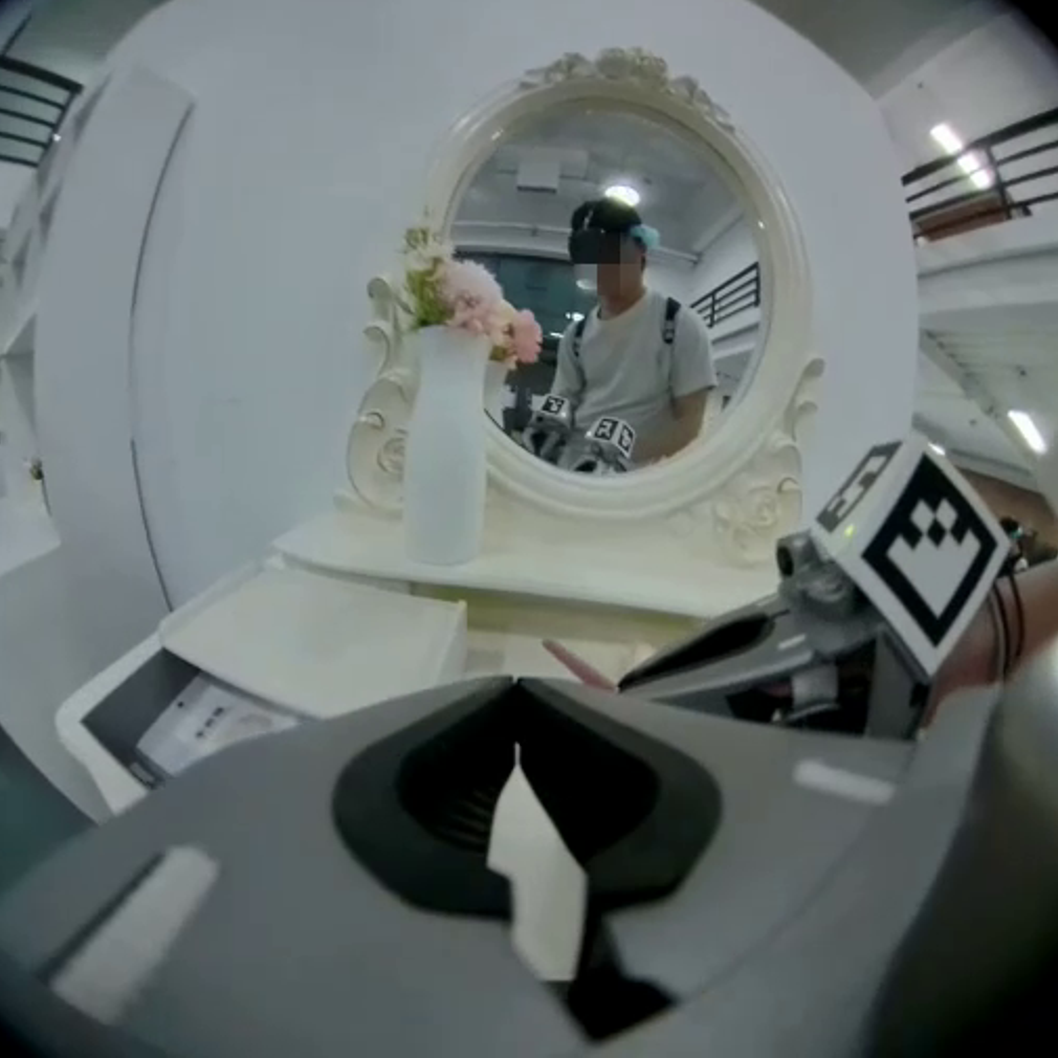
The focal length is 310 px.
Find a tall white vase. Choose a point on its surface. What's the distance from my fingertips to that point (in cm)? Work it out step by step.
Where the fingertips would meet: pixel (529, 665), depth ≈ 11.0 cm
Tall white vase: pixel (447, 430), depth ≈ 30.5 cm
Ahead = object depth - fingertip depth = 30.5 - 11.0 = 19.5 cm
Right of the fingertips ≈ -6.8 cm
Down from the fingertips ≈ -14.3 cm
Straight-line distance = √(ahead² + right² + down²) = √(19.5² + (-6.8)² + (-14.3)²) = 25.1 cm
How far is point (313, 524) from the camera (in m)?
0.40
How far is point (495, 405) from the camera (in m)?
0.46
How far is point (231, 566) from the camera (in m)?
0.56
